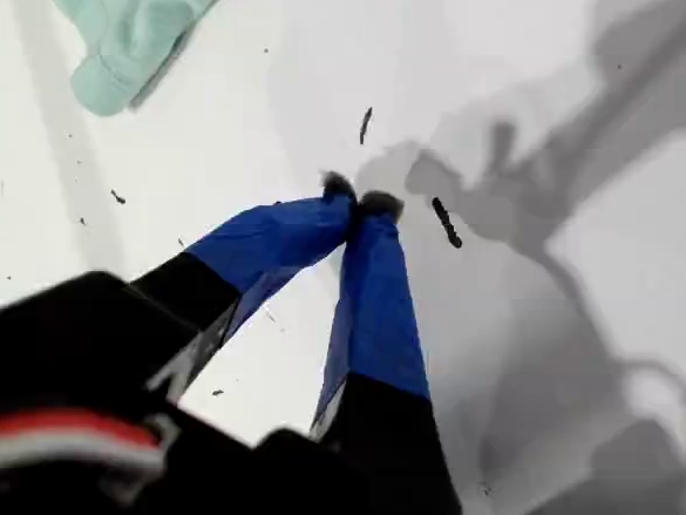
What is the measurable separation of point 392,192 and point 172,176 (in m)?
0.095

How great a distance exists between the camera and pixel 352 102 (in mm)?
159

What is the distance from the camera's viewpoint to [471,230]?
147 millimetres

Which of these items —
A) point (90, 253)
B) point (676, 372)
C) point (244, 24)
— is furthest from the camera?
point (90, 253)

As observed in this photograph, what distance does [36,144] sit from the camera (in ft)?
0.883

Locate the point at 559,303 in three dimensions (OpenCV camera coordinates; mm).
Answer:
(52, 11, 138)

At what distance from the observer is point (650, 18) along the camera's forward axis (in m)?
0.114

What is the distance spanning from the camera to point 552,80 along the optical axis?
127 mm

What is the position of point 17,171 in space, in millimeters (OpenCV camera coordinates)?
(-159, -42, 287)

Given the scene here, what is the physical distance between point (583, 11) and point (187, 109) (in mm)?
131

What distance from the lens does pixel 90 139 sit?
24.1 cm

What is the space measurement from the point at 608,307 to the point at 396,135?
68 millimetres

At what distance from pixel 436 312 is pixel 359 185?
4.2 cm

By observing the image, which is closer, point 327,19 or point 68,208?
point 327,19

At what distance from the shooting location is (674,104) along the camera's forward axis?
4.53 inches

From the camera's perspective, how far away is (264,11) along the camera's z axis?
171mm

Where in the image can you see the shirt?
(127, 33)

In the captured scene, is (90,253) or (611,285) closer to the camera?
(611,285)
